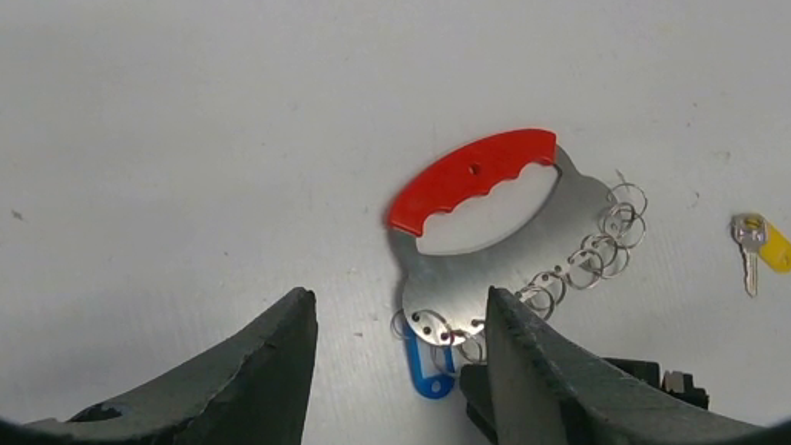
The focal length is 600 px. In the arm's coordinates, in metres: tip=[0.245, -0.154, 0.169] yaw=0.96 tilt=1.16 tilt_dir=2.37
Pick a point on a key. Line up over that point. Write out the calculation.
Key: at (748, 227)
Where the gripper would land: (300, 339)
Gap right in the image ≈ 0.283 m
Gap up in the image ≈ 0.079 m
Image right, in the arm's axes = (cos(yaw), sin(yaw)) = (cos(0.96), sin(0.96)) = (0.574, 0.819)
Image up, in the arm's axes = (-sin(yaw), cos(yaw)) = (-0.819, 0.574)
Move = gap right × image right + gap up × image up = 0.283 × (0.574, 0.819) + 0.079 × (-0.819, 0.574) = (0.098, 0.277) m
New position = tip + move = (0.245, -0.154) + (0.098, 0.277) = (0.343, 0.123) m
Distance to move = √(0.098² + 0.277²) = 0.294 m
Already lined up (within 0.02 m)? 0.294 ≥ 0.02, so no
